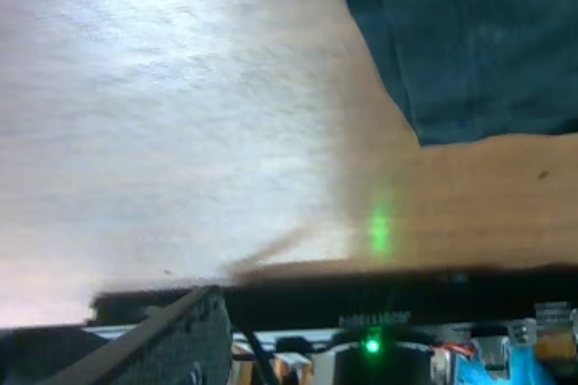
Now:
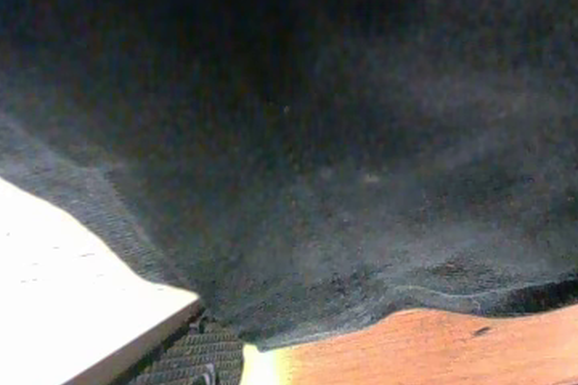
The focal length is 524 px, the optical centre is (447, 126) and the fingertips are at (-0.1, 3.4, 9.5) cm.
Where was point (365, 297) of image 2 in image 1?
[482, 116]
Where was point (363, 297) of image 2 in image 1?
[481, 116]
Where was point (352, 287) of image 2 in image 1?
[477, 108]
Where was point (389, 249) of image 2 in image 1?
[501, 86]
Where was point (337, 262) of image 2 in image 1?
[474, 89]
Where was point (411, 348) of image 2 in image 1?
[498, 179]
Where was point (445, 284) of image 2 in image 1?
[526, 112]
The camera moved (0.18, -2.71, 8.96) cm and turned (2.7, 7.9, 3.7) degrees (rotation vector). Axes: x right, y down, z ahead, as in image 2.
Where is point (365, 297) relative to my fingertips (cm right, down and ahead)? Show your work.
In image 1: (482, 116)
Lens distortion: small
Without the rotation = (482, 116) rotated by (-2.7, -7.9, -3.7) degrees = (410, 141)
Disparity in y = 141 - 297 = -156 px
Pixels from centre = 141 - 126 = 15 px
Depth = (focal length * move down - pixels from centre * move ahead) / disparity = (524 * (-2.71) - 15 * 8.96) / (-156) = (-1420.04 - 134.4) / (-156) = -1554.44 / (-156) = 10.0 cm
Right of the camera = (x - centre x) * depth / focal length = (365 - 447) * 10.0 / 524 = -1.6 cm
Down from the camera = (y - centre y) * depth / focal length = (297 - 126) * 10.0 / 524 = 3.3 cm
From the fingertips = (right, down, depth) - fingertips = (-1.6, 3.3, 10.0) - (-0.1, 3.4, 9.5) = (-1.5, -0.1, 0.5) cm
Is that point where the fingertips would close? yes
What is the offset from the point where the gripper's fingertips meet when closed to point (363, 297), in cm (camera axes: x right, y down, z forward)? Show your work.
In image 1: (481, 116)
Lens distortion: small
Without the rotation = (481, 116) rotated by (-2.7, -7.9, -3.7) degrees = (409, 141)
Disparity in y = 141 - 297 = -156 px
Pixels from centre = 141 - 126 = 15 px
Depth = (focal length * move down - pixels from centre * move ahead) / disparity = (524 * (-2.71) - 15 * 8.96) / (-156) = (-1420.04 - 134.4) / (-156) = -1554.44 / (-156) = 10.0 cm
Right of the camera = (x - centre x) * depth / focal length = (363 - 447) * 10.0 / 524 = -1.6 cm
Down from the camera = (y - centre y) * depth / focal length = (297 - 126) * 10.0 / 524 = 3.3 cm
From the fingertips = (right, down, depth) - fingertips = (-1.6, 3.3, 10.0) - (-0.1, 3.4, 9.5) = (-1.5, -0.1, 0.5) cm
Is that point where the fingertips would close? yes
